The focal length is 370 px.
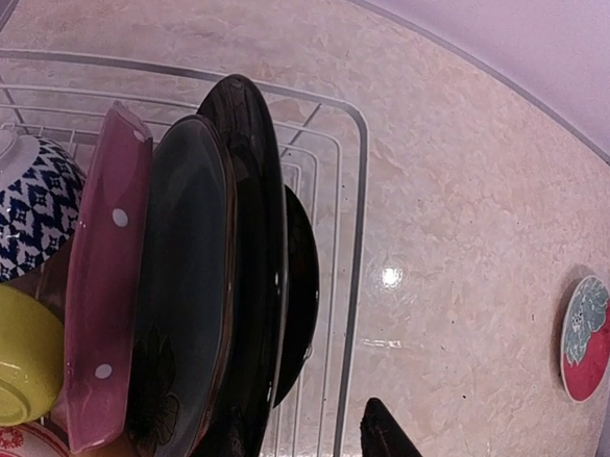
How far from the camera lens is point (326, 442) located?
12.47 inches

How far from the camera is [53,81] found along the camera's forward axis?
274 millimetres

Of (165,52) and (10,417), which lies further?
(165,52)

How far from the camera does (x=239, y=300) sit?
10.9 cm

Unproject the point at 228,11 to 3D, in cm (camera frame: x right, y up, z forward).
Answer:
(-8.2, 23.6, 34.8)

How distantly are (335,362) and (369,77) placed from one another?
31.2 centimetres

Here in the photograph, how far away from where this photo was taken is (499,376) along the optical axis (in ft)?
1.339

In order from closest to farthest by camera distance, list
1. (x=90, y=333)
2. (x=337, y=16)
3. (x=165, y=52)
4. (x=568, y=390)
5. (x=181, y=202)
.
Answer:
1. (x=90, y=333)
2. (x=181, y=202)
3. (x=165, y=52)
4. (x=337, y=16)
5. (x=568, y=390)

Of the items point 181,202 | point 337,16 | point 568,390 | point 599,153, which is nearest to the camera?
point 181,202

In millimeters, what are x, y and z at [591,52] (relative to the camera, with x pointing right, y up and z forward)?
(444, 273, 402)

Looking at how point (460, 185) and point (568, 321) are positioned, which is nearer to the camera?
point (460, 185)

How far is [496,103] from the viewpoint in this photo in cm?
48.2

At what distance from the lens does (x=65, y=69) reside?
0.914 feet

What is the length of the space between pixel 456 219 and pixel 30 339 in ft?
1.392

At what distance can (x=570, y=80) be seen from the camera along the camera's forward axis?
1.576ft

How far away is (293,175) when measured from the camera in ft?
1.132

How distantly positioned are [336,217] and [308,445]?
22.4 centimetres

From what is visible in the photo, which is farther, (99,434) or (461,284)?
(461,284)

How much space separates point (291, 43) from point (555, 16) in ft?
1.221

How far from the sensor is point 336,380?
1.082ft

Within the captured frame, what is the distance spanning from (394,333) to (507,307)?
186 millimetres

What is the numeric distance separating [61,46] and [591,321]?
85.0cm

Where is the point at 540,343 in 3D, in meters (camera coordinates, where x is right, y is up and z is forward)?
(0.347, -0.167, 0.448)
